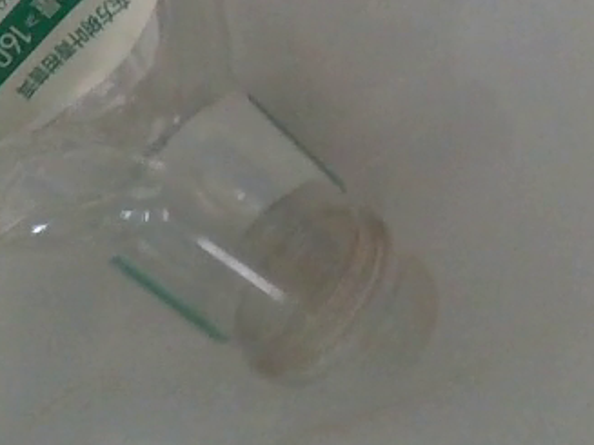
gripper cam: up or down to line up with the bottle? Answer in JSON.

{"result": "up"}

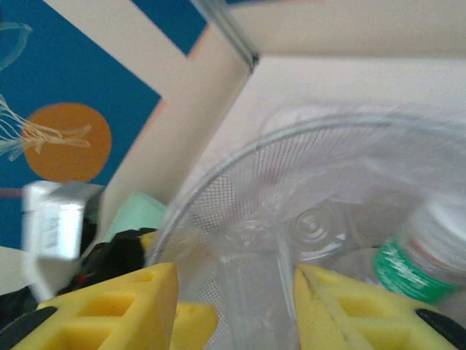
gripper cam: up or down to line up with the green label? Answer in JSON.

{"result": "down"}

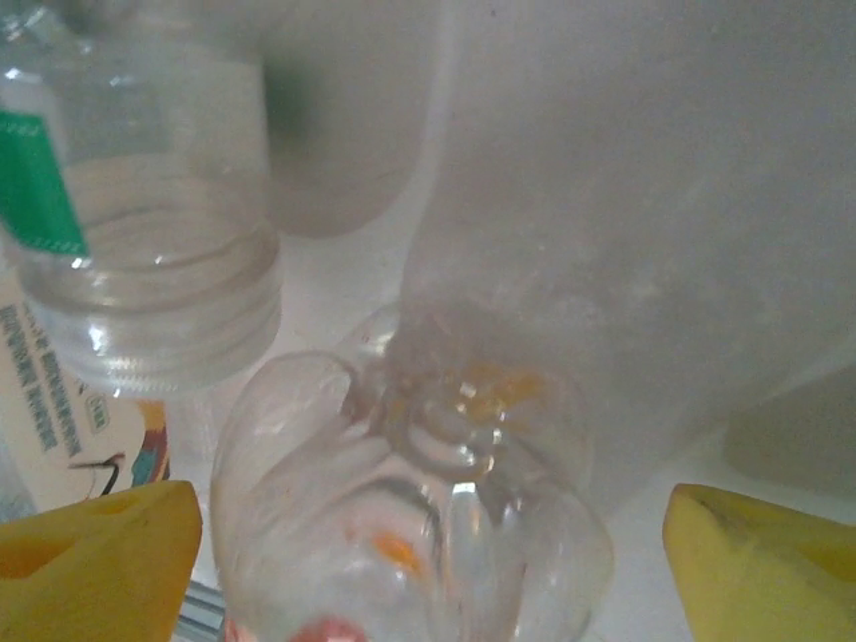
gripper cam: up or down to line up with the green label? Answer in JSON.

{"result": "up"}

